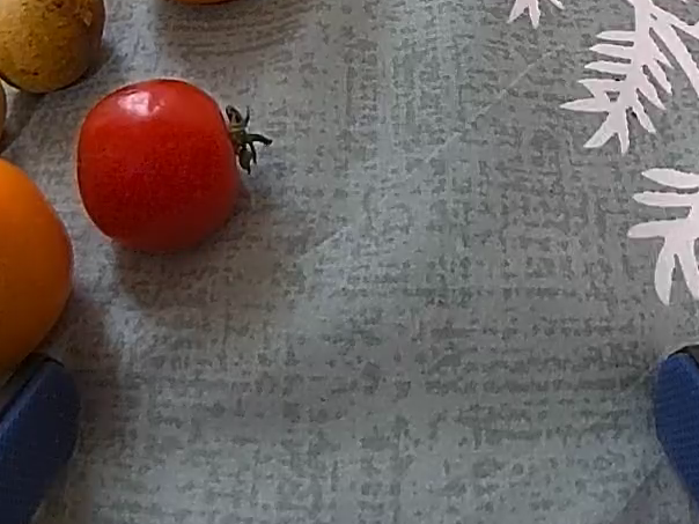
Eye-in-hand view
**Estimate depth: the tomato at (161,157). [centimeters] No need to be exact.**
It's 11 centimeters away.

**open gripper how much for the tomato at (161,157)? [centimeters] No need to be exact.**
It's about 3 centimeters across.

